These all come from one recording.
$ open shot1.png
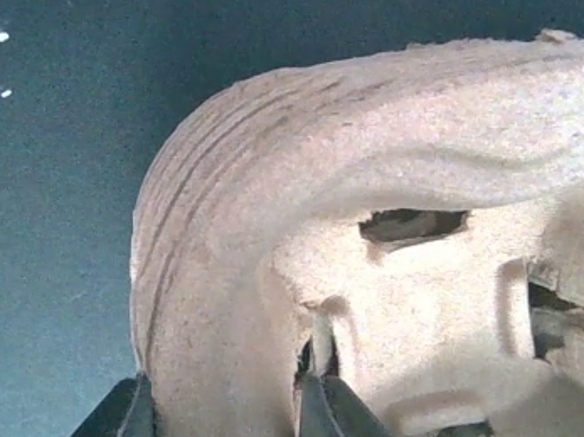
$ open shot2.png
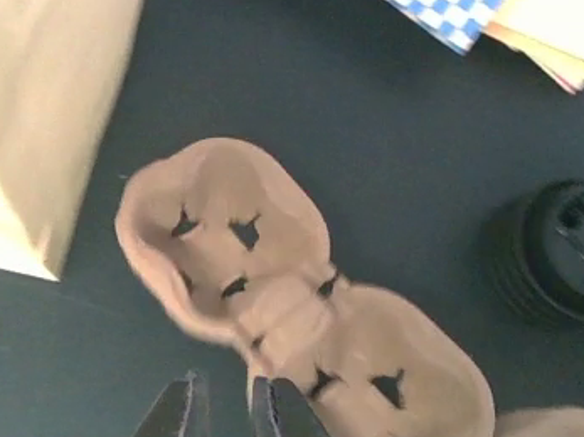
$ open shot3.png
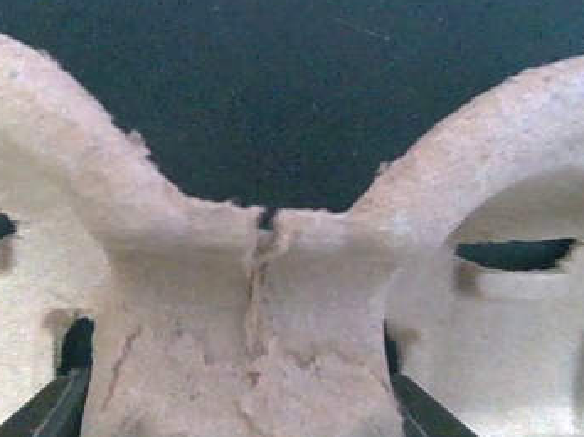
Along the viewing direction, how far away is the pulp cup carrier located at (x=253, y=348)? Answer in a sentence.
It's about 7.5 cm away.
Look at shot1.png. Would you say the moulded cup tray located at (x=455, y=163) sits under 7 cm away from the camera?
Nope.
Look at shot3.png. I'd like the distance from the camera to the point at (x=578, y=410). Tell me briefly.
Somewhere near 12.8 cm.
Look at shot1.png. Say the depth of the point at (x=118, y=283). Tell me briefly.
17.6 cm, roughly.
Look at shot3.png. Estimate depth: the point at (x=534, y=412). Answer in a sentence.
The depth is 12.7 cm.
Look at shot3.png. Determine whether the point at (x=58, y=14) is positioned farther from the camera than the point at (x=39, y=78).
Yep.
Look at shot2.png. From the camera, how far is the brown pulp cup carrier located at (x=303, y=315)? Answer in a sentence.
I'd say 35.4 cm.
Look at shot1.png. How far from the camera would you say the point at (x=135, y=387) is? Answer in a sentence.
It's roughly 8.5 cm from the lens.
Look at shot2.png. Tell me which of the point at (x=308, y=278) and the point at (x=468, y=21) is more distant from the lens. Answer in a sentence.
It would be the point at (x=468, y=21).
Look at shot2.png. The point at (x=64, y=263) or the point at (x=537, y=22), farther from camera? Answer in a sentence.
That would be the point at (x=537, y=22).
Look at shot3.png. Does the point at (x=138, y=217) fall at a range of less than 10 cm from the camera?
Yep.
